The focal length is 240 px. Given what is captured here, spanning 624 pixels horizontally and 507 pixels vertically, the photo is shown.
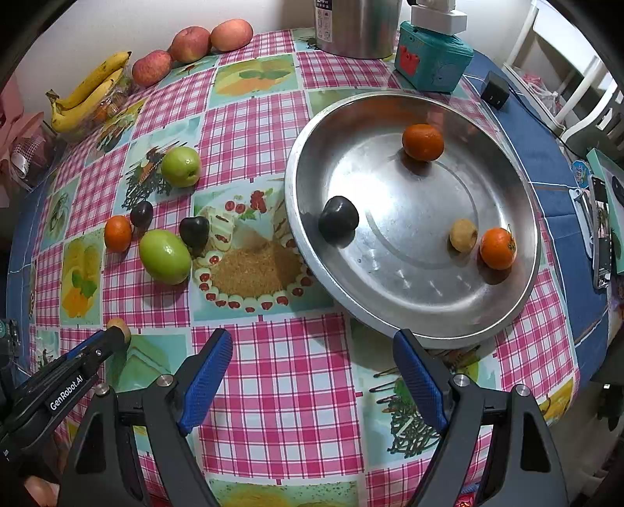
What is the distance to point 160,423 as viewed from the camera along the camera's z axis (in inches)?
1.92

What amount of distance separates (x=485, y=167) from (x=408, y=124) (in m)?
0.10

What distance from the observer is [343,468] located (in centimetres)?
12.8

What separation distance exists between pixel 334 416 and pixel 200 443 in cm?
11.3

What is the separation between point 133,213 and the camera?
0.18 metres

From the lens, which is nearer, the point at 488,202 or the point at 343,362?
the point at 343,362

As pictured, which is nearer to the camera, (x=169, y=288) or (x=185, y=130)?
(x=169, y=288)

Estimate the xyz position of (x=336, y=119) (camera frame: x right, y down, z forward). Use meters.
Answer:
(0.023, -0.133, 0.184)

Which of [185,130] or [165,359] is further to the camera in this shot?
[185,130]

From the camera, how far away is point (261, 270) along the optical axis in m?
0.18

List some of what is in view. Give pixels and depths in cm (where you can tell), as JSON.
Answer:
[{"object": "teal box", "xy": [433, 60]}, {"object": "dark plum", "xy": [337, 219], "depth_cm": 16.9}, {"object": "tan fruit", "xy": [462, 234], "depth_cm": 16.2}, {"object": "round metal tray", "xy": [507, 296], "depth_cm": 14.8}, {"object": "phone", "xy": [602, 234]}]

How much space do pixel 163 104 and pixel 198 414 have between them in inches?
15.26

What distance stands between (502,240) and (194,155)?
27.7 centimetres

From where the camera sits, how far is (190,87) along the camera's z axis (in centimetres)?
24.5

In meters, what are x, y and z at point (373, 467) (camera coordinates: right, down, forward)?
(0.046, 0.147, 0.126)

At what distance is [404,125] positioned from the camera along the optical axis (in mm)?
201

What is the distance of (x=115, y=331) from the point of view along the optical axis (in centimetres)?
14.8

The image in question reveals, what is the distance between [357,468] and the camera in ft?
0.42
